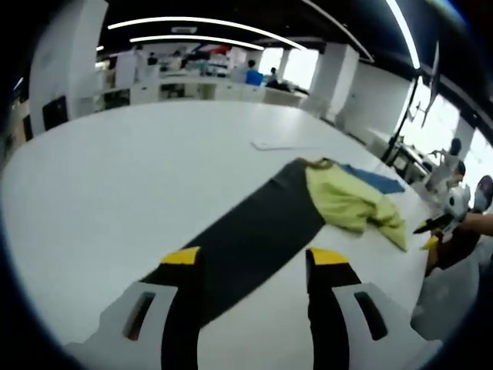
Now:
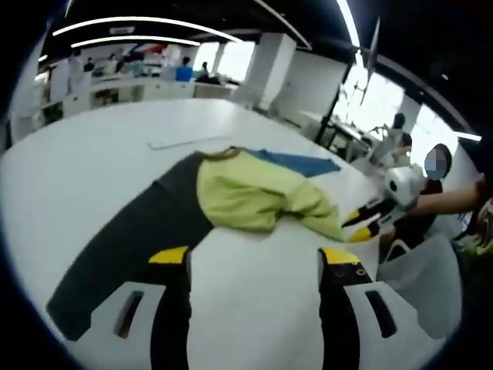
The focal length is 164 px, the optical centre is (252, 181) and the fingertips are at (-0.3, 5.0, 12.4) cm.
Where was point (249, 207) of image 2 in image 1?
[350, 211]
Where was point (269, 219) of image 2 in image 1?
[363, 223]
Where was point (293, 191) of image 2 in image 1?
[378, 203]
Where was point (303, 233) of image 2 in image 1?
[381, 239]
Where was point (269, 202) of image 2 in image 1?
[364, 209]
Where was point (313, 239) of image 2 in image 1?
[388, 245]
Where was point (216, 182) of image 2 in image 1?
[323, 187]
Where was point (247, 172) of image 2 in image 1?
[342, 182]
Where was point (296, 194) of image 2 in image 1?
[381, 206]
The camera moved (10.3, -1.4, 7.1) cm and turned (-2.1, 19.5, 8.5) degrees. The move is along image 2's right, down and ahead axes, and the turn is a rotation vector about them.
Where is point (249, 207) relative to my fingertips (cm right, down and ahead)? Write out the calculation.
Match in image 1: (350, 211)
Lens distortion: too large to triangulate
Depth ≈ 25.7 cm
Right of the camera ≈ -0.6 cm
Down from the camera ≈ 4.2 cm
Offset = (right, down, depth) − fingertips = (-0.6, 4.2, 25.7) − (-0.3, 5.0, 12.4) = (-0.3, -0.8, 13.3) cm
Between the fingers? no
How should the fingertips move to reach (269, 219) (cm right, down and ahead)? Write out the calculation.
Match in image 1: (363, 223)
Lens distortion: too large to triangulate
Depth ≈ 25.7 cm
Right of the camera = (x − centre x) × depth / focal length = (269 − 252) × 25.7 / 164 = 2.7 cm
Down from the camera = (y − centre y) × depth / focal length = (219 − 181) × 25.7 / 164 = 6.0 cm
Offset = (right, down, depth) − fingertips = (2.7, 6.0, 25.7) − (-0.3, 5.0, 12.4) = (3.0, 1.0, 13.3) cm
Between the fingers? no
